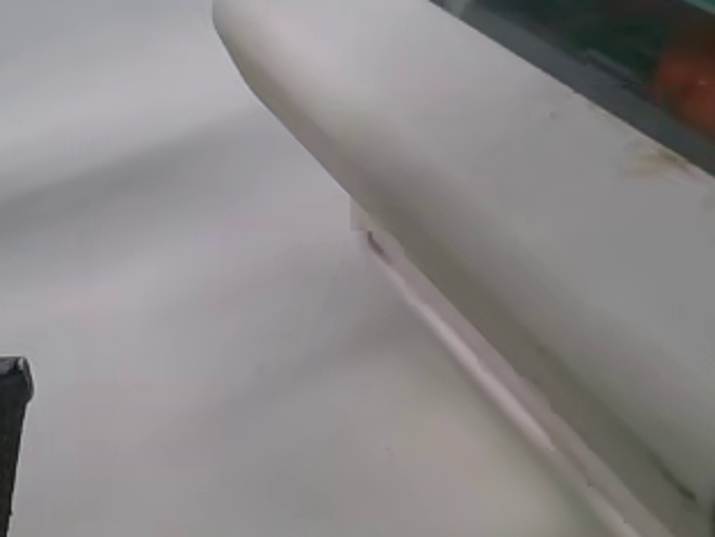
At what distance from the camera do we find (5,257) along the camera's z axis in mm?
350

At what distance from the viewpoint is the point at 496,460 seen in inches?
10.56

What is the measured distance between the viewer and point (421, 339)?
306 millimetres

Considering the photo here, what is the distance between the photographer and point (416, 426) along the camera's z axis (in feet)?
0.916

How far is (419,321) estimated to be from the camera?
31.3cm

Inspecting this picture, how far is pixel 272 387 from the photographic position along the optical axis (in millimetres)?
291

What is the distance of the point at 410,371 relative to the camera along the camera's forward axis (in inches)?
11.64

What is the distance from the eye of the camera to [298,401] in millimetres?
287

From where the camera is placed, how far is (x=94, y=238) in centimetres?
35.6
